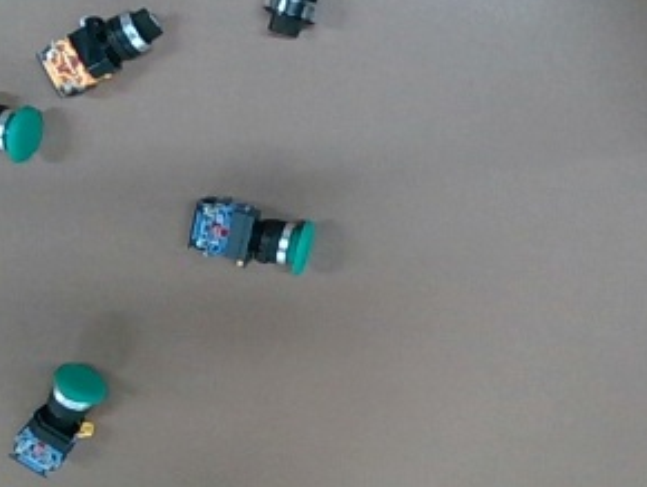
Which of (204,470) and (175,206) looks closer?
(175,206)

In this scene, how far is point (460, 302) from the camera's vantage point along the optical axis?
601 millimetres

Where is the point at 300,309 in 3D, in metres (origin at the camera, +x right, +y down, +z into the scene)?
(-0.016, 0.046, 0.612)

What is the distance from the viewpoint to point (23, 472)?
65.9 cm

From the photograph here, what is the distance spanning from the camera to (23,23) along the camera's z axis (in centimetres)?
58.0

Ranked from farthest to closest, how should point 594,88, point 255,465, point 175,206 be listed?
point 255,465, point 175,206, point 594,88

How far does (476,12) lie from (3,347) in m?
0.409

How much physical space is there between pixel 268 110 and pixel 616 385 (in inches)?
12.19

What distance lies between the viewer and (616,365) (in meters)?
0.603

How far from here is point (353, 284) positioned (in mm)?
604

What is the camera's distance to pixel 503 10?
0.552m

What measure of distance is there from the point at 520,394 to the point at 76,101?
370 millimetres

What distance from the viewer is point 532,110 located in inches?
22.28

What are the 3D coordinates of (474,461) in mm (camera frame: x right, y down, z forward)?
(109, 157, 629)

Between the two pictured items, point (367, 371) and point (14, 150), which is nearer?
point (14, 150)

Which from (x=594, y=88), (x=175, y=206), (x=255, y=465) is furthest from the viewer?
(x=255, y=465)

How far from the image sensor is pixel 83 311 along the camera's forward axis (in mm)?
625

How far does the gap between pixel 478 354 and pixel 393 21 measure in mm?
237

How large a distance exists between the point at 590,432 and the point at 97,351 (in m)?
0.358

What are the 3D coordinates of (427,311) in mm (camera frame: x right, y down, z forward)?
(73, 47, 605)

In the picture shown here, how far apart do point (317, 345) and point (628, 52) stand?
0.950 ft

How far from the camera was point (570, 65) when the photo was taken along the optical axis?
557 millimetres
